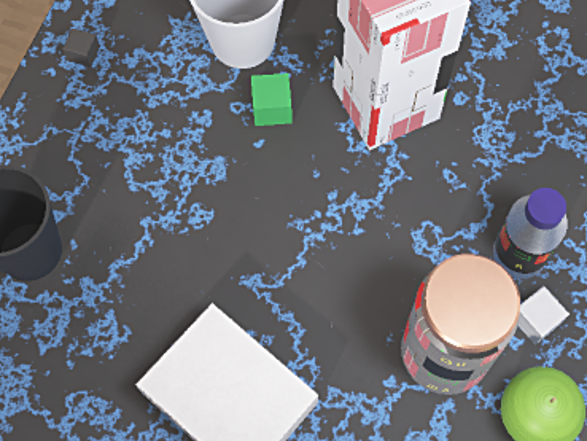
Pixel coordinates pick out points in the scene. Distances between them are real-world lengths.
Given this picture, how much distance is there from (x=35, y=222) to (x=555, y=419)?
1.502 feet

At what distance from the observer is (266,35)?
89.5 cm

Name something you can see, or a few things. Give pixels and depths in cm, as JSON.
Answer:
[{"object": "cube", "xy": [541, 316], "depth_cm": 82.8}, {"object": "bottle", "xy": [532, 233], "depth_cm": 79.1}]

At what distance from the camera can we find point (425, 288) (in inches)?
28.16

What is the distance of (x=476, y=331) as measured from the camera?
70.3 cm

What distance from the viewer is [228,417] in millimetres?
800

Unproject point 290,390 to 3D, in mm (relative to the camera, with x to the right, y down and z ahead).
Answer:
(-2, 132, 807)

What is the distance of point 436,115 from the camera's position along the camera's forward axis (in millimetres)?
916

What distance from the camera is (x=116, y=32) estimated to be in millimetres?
962

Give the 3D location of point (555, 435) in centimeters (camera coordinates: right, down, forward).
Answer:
(19.8, 16.2, 77.3)

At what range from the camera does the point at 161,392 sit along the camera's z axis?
2.650ft

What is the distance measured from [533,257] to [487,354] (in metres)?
0.132

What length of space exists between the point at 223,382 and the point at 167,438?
67mm

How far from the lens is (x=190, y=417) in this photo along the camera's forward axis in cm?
80.0

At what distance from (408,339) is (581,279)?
0.182 meters
